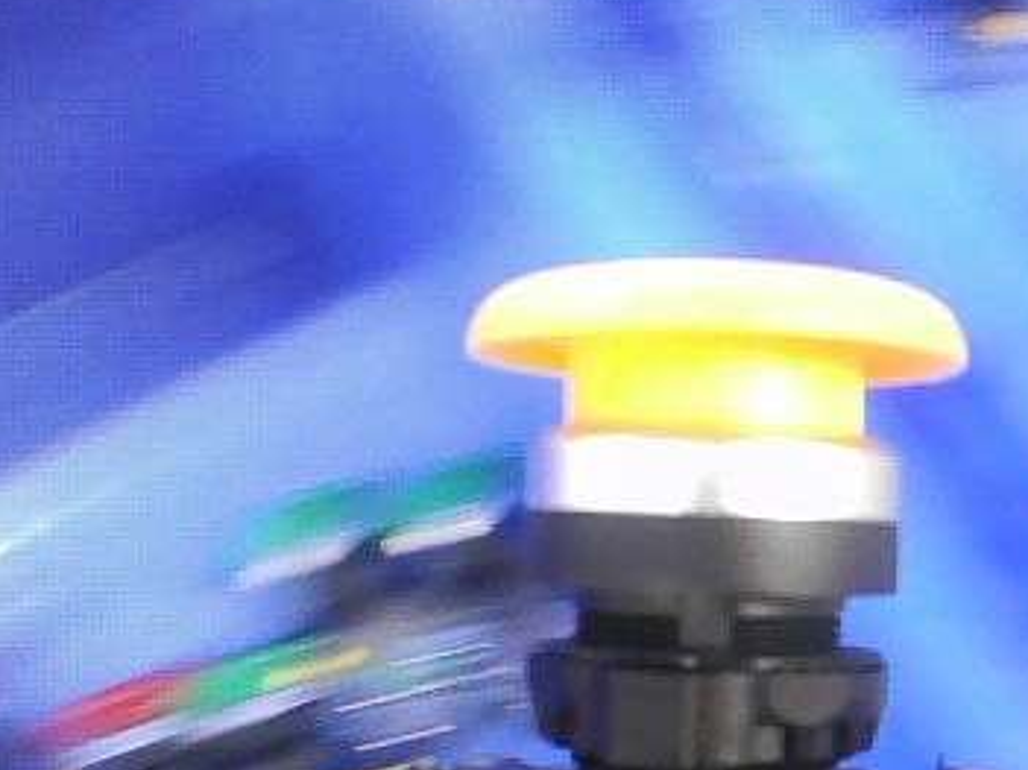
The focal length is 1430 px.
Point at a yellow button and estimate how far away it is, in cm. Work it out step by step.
Location: (701, 346)
Edges: (469, 341), (964, 353)
Span in pixels = √((964 − 469)² + (353 − 341)²) = 495 px
Real span ≈ 3.8 cm
Depth = focal length × real span ÷ span in pixels = 1430 × 3.8 ÷ 495 = 11.0 cm
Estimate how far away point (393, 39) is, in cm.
31.6
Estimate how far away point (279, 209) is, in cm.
45.4
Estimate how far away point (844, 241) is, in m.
0.31
